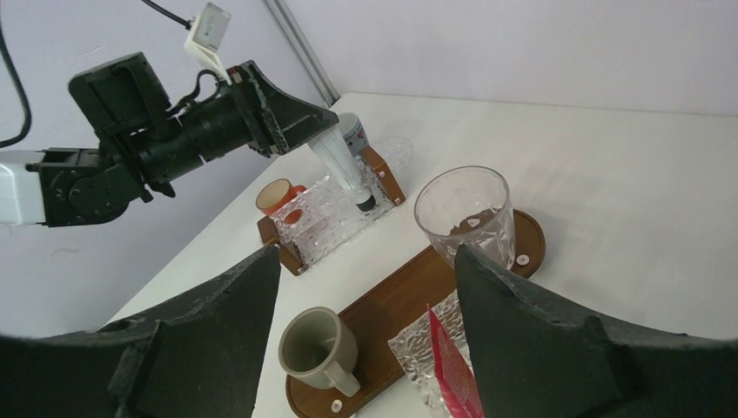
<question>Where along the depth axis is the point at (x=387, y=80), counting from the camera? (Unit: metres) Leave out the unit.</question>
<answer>0.747</answer>
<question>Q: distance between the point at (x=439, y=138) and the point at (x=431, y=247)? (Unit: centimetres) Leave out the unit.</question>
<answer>24.0</answer>
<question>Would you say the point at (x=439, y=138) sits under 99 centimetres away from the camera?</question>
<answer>yes</answer>
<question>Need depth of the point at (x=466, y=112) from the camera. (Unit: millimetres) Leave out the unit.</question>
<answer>614</answer>
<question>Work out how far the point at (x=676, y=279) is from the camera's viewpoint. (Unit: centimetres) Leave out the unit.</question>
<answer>31.5</answer>
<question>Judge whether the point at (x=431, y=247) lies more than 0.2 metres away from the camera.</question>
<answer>yes</answer>
